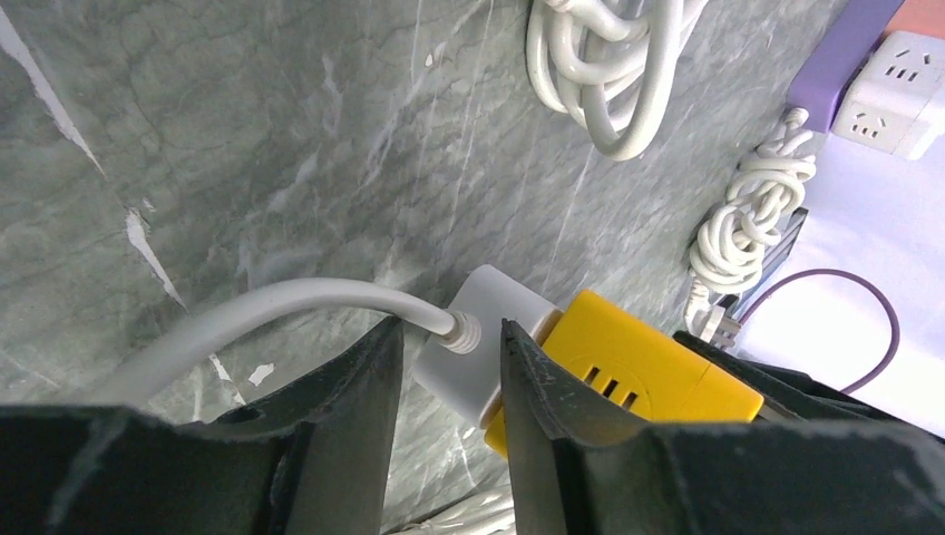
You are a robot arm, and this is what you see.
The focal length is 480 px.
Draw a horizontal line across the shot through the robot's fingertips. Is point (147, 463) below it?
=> Yes.
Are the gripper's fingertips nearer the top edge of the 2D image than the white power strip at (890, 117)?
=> No.
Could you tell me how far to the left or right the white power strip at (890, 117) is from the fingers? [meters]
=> For the white power strip at (890, 117): 0.283 meters right.
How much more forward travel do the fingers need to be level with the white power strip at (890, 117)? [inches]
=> I'd say 7.9 inches.
